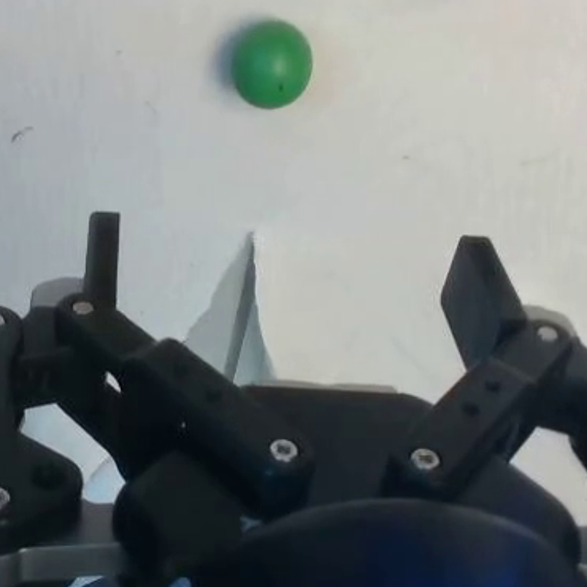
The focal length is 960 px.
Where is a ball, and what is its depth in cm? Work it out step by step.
Location: (272, 62)
Endpoints: (232, 65), (311, 65)
Apparent size = 311 − 232 = 79 px
True size ≈ 4.0 cm
Distance from the camera = focal length × true size ÷ apparent size = 960 × 4.0 ÷ 79 = 48.6 cm
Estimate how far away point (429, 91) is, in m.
0.533
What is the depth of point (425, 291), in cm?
62.3
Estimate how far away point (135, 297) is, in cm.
63.9
